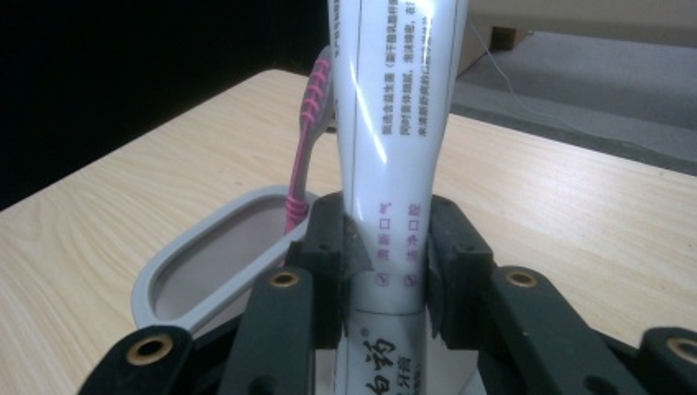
Distance between the grey holder at <170, 280> and the spot at <257, 162> please
Measure in m. Answer in JSON. -> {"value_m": 0.244}
Tell me: the grey holder at <170, 280> or the spot at <40, 321>, which is nearer the camera? Answer in JSON. -> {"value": "grey holder at <170, 280>"}
Does the spot at <424, 227> lie farther from the camera than the spot at <293, 157>? Answer in JSON. -> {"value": false}
Answer this for the image: the spot at <553, 124> closer to the camera than the spot at <357, 193>? Answer in JSON. -> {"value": false}
camera to the spot at <365, 76> distance pls
Measure in m. Answer in JSON. -> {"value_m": 0.082}
At what distance from the camera does the spot at <257, 162> appear? Measure in m. Answer in JSON. -> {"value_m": 0.364}
how far is the spot at <424, 227> from the spot at <553, 124> in real life
Measure in m. Answer in JSON. -> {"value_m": 1.616}
